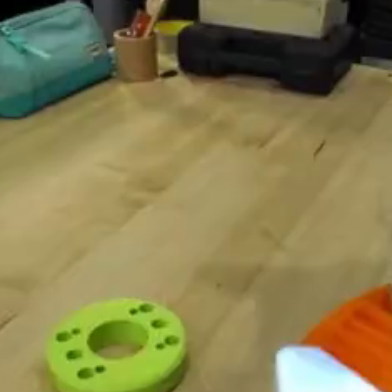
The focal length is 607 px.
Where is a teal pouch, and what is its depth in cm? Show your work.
Position in the image: (32, 54)
Edge pixels: (20, 15), (45, 105)
Size in the image = sqrt((45 - 20)**2 + (105 - 15)**2) = 93 px
Physical size ~ 11.2 cm
Distance = focal length * physical size / size in the image = 607 * 11.2 / 93 = 73.1 cm
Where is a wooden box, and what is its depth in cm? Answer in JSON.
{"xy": [274, 0], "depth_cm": 85.9}
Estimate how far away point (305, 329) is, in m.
0.438
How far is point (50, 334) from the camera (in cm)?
42.3
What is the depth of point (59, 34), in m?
0.780
